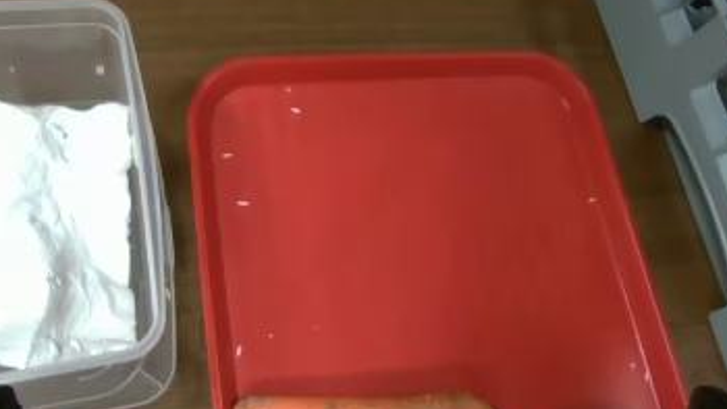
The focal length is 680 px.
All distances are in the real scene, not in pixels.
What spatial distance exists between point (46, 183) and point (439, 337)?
248 millimetres

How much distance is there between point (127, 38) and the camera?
33.1 centimetres

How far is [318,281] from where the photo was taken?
0.423m

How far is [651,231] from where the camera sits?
0.497 m

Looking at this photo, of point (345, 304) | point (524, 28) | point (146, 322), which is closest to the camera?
point (146, 322)

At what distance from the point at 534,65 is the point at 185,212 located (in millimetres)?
280

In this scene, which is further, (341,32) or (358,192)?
(341,32)

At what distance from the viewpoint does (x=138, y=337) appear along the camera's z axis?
14.62 inches

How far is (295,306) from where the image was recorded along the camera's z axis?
41.4 cm

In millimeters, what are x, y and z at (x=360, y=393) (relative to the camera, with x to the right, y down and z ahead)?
(-2, 112, 406)

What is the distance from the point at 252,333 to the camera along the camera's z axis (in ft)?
1.321

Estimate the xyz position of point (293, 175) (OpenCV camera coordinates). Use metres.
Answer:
(-0.046, -0.019, 0.443)

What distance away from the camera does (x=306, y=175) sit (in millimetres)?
446

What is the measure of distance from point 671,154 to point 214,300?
1.197 ft

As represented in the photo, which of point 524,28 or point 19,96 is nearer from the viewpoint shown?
point 19,96

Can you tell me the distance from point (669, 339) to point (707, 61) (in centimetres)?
19.4

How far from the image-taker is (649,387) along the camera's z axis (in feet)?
1.482

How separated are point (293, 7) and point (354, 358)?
255 mm

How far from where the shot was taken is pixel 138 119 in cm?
32.5

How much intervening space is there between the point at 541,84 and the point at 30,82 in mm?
355

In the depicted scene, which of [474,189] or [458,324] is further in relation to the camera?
[474,189]

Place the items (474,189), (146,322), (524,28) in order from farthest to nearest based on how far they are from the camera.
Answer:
1. (524,28)
2. (474,189)
3. (146,322)

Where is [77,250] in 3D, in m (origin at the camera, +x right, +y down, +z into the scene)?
(-0.155, 0.025, 0.364)
